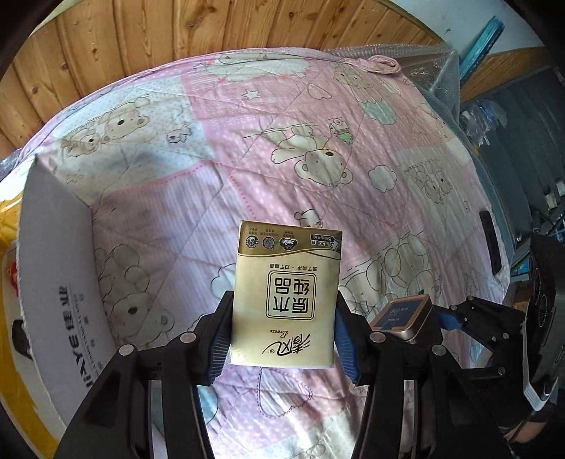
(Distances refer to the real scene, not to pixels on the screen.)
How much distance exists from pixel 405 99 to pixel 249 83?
42.6 cm

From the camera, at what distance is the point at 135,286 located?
182mm

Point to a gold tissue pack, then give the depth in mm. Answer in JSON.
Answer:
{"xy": [286, 293], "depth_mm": 101}

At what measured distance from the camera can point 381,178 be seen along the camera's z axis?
30.5cm

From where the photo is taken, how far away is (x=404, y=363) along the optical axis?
63mm

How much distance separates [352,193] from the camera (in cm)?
28.0

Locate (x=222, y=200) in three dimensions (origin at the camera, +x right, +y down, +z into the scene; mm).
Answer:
(-66, -42, 230)

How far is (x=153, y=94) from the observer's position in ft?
0.795

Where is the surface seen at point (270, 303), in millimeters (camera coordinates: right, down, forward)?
(-6, 31, 100)

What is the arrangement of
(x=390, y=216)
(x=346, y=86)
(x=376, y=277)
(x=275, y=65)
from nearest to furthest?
(x=376, y=277) → (x=390, y=216) → (x=275, y=65) → (x=346, y=86)

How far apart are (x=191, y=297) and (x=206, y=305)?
17 millimetres

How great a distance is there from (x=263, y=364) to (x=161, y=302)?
0.145m

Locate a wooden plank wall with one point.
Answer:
(211, 28)

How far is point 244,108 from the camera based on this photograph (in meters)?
0.274

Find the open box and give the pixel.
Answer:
(59,282)

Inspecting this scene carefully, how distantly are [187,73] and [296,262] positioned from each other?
376 mm

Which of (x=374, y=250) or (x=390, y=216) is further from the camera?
(x=390, y=216)

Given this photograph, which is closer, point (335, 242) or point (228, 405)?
point (335, 242)

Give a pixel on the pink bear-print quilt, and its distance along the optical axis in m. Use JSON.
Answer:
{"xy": [317, 141], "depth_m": 0.289}

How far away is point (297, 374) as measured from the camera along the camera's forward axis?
0.659ft

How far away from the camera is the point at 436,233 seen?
12.33 inches
